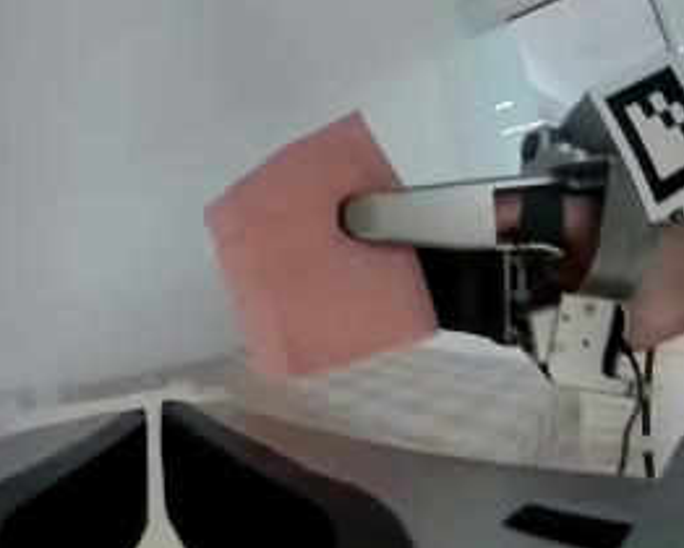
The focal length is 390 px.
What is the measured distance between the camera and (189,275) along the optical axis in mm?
858

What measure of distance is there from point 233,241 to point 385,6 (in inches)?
69.09

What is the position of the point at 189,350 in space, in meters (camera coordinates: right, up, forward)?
(-0.332, -0.185, 0.858)

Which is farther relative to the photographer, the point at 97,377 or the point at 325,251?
the point at 97,377

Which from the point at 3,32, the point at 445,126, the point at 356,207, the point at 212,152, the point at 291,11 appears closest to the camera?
the point at 356,207

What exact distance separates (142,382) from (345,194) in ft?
2.307

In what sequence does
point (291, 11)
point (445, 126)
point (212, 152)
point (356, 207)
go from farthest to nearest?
point (445, 126), point (291, 11), point (212, 152), point (356, 207)

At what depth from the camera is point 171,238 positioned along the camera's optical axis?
820 millimetres

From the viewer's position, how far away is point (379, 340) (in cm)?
23.0

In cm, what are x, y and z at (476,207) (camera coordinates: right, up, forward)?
(6.2, 2.9, 19.2)

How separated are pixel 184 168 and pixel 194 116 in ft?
0.469

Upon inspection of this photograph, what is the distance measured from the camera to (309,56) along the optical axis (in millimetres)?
1174

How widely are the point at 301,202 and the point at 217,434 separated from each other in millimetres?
155

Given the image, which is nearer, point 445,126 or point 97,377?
point 97,377

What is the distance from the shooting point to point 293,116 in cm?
110.9

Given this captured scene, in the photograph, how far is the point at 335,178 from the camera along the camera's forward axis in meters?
0.220

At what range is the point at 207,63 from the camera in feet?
2.928

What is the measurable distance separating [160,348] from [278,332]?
2.262 feet

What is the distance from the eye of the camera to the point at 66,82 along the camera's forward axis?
2.030 feet

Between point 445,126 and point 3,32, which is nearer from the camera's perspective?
point 3,32

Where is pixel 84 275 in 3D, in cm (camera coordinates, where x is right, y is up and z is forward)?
(-49.9, -1.8, 67.2)

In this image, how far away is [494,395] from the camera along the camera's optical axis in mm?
707

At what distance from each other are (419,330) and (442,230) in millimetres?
62
